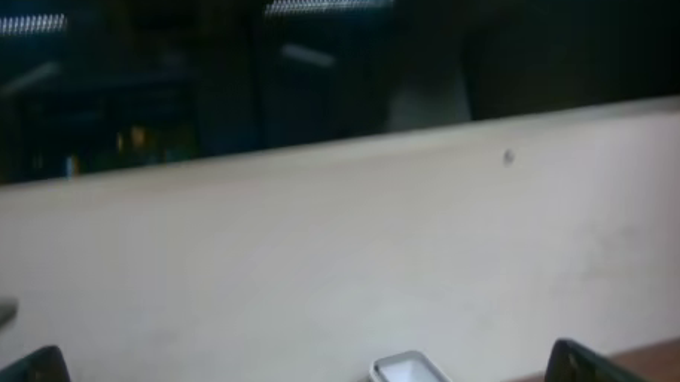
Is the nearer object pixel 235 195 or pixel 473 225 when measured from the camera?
pixel 235 195

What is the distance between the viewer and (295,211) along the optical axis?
0.646 m

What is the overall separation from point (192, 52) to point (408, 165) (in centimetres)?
33.1

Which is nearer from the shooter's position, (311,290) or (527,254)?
(311,290)

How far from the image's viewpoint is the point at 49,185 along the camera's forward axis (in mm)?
567

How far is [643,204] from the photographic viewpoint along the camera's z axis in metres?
0.801

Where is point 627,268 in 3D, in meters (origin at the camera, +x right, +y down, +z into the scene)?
(0.458, 0.124, 0.793)

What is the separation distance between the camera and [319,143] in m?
0.666

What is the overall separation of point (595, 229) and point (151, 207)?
26.17 inches

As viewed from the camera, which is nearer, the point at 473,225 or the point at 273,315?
the point at 273,315

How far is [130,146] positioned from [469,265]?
1.635 feet

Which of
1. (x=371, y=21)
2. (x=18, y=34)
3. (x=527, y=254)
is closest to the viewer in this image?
(x=18, y=34)

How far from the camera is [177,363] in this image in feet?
1.978

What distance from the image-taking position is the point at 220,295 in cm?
61.8

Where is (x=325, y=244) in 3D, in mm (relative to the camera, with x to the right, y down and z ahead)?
(-21, 73, 657)

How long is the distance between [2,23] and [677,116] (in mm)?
1004

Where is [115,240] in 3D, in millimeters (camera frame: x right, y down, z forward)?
(-280, 61, 584)

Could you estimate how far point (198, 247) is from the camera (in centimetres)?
61.1

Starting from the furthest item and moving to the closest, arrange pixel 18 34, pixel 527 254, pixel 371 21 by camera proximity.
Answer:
pixel 527 254 → pixel 371 21 → pixel 18 34

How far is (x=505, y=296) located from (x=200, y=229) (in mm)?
455

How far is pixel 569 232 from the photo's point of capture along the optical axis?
0.762 metres

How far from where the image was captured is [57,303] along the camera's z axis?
565 millimetres

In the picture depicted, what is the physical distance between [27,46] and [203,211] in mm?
296
